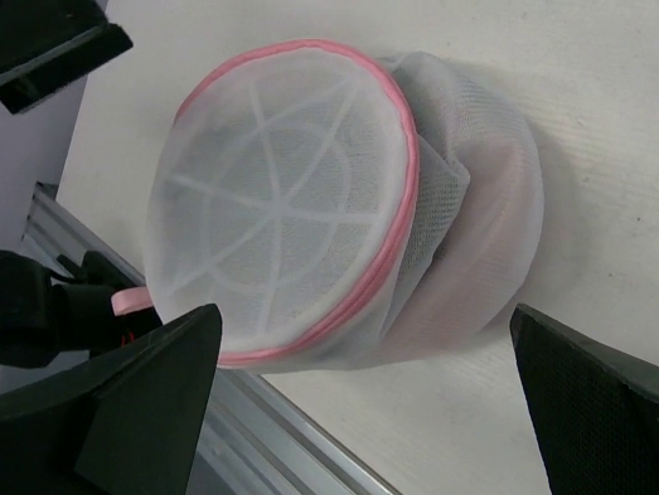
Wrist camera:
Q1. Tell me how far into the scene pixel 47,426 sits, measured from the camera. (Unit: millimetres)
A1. 75

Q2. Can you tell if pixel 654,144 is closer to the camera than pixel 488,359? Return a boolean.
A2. true

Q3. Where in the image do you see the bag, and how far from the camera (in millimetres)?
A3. 368,316, 204 millimeters

